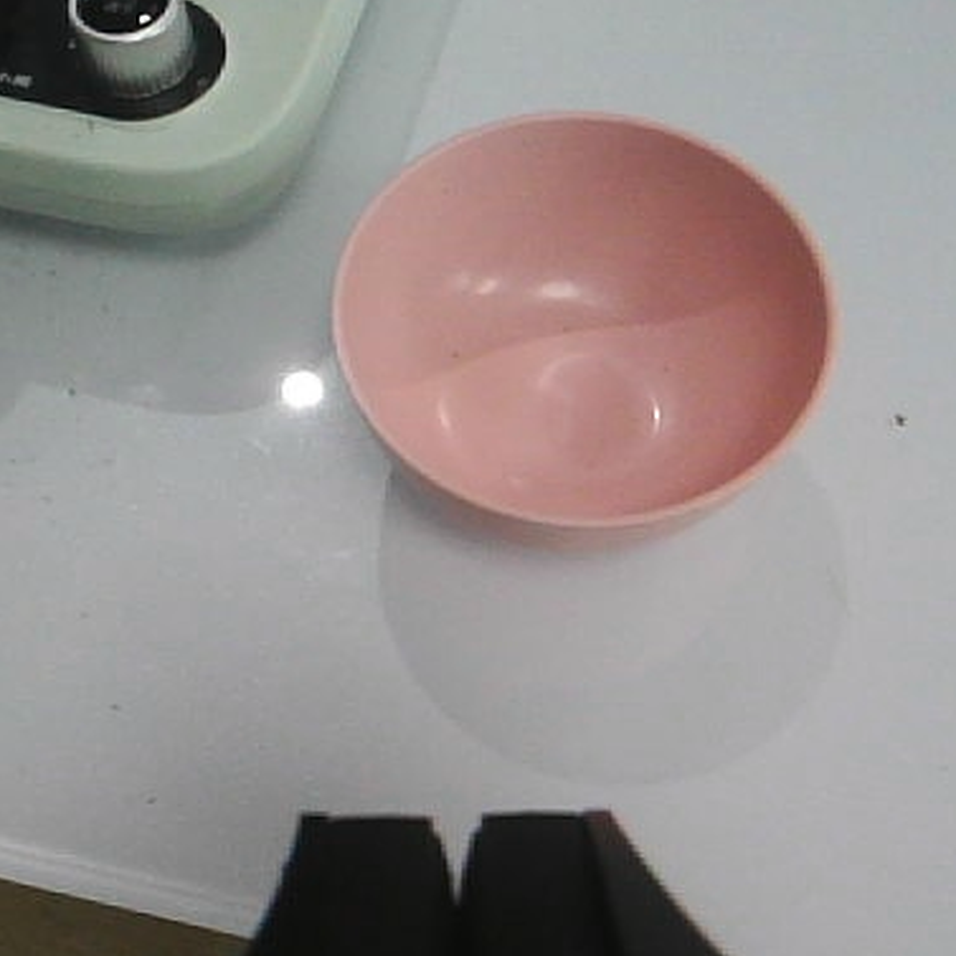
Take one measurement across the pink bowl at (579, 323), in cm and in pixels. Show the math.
Real span ≈ 13.4 cm
Opposite edges: (335, 322), (830, 322)
Span in pixels = 830 − 335 = 495 px
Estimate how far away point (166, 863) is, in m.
0.33
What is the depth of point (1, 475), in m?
0.38
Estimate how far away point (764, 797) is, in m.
0.34
